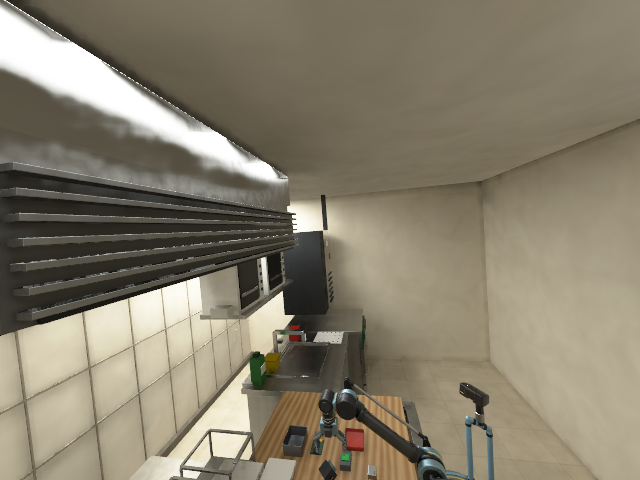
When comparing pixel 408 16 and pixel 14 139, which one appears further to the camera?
pixel 408 16

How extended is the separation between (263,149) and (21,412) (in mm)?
2433

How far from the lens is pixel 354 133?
59.49 inches

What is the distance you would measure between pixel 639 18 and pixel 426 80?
0.606 m

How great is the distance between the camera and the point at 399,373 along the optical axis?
3876 mm

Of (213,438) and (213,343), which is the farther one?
(213,343)

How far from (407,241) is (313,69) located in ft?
11.968

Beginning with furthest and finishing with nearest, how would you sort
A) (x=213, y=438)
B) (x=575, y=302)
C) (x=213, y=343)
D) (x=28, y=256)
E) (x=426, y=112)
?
1. (x=213, y=343)
2. (x=213, y=438)
3. (x=575, y=302)
4. (x=426, y=112)
5. (x=28, y=256)

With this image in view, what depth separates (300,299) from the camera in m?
4.135

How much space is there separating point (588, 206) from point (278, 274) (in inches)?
127.48

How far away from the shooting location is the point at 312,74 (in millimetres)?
908

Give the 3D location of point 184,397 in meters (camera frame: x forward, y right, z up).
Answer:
(3.072, -1.701, -1.978)

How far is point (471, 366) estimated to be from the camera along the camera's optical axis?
12.840 ft

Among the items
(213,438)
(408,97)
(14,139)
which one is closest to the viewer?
(14,139)

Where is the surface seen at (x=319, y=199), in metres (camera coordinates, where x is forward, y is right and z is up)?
(4.384, -0.009, 0.726)

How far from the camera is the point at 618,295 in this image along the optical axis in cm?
185.5

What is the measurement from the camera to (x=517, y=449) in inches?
97.31

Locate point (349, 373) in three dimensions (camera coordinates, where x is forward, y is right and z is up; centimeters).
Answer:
(347.1, 41.9, -189.4)

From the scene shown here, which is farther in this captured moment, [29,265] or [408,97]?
[408,97]

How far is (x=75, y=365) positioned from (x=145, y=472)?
1.067m

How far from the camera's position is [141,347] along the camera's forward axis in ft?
8.374

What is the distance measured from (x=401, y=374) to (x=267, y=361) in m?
2.378

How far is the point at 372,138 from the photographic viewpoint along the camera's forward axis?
162.2 centimetres
